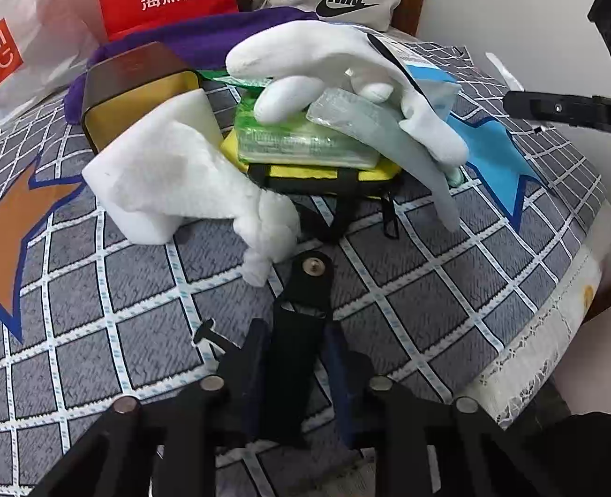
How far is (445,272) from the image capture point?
150 mm

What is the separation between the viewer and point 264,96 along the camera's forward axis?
11.2 cm

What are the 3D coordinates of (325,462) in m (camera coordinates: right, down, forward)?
(0.008, 0.083, 0.089)

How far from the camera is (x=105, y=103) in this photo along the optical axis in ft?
0.399

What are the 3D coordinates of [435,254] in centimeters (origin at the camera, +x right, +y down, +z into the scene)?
(7.6, 0.3, 15.6)

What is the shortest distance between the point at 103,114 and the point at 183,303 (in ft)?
0.402

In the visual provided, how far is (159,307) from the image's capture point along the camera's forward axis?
0.398 ft

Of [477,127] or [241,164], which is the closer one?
[241,164]

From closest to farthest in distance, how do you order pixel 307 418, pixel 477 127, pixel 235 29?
pixel 307 418, pixel 477 127, pixel 235 29

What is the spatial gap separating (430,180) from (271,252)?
0.085 m

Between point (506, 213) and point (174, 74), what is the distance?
0.251 m

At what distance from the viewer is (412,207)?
0.567 feet

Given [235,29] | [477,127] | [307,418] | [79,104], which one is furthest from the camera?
[235,29]

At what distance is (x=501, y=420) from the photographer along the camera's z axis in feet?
0.333

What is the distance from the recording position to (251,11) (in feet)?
1.175

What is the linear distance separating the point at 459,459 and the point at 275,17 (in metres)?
0.557

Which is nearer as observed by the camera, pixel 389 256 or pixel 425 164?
pixel 425 164

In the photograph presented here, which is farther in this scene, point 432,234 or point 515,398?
point 432,234

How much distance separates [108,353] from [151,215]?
2.69 inches

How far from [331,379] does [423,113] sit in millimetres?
124

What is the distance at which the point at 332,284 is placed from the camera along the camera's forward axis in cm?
13.5

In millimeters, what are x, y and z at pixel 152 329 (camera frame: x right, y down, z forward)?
(-70, 37, 115)

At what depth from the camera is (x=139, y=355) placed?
10.7 centimetres
